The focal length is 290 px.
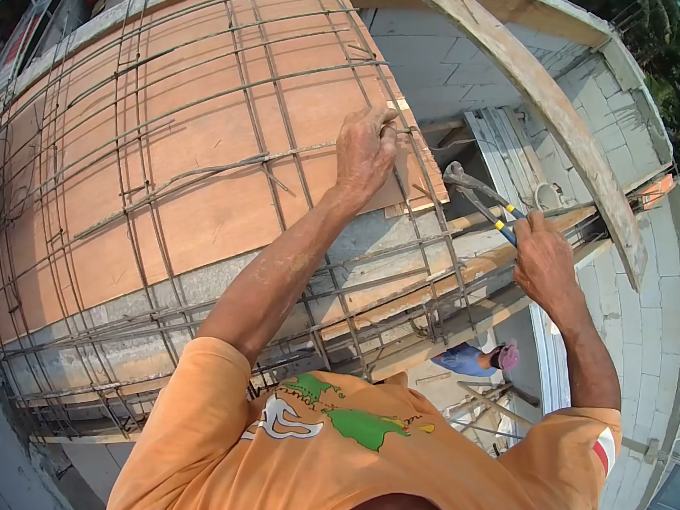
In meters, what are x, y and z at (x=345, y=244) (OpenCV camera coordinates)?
(0.008, -0.015, 0.424)

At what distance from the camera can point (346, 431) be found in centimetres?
23.0

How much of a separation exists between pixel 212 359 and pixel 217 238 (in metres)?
0.206

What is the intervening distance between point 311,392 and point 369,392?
0.099m

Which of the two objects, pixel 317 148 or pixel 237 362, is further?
pixel 317 148

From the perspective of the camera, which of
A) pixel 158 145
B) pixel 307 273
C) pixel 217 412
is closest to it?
pixel 217 412

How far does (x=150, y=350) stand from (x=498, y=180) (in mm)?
1989

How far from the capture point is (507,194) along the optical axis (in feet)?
5.536

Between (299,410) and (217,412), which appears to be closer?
(217,412)

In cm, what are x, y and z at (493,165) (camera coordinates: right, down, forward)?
(102.4, -59.5, 169.3)

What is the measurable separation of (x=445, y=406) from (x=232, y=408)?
4146 millimetres

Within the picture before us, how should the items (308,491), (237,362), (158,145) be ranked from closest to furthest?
(308,491) < (237,362) < (158,145)

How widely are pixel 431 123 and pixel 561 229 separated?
165.6 centimetres

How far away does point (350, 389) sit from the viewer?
1.222ft

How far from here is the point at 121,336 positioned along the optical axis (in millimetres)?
362

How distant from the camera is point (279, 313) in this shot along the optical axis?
307 millimetres

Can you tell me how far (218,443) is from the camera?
17.5cm

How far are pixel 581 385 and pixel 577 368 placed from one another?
0.081ft

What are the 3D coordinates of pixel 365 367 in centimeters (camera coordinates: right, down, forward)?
(3.8, 17.1, 42.0)

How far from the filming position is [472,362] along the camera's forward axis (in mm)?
1959

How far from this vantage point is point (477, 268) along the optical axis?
0.460m

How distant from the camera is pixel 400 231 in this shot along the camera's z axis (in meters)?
0.438
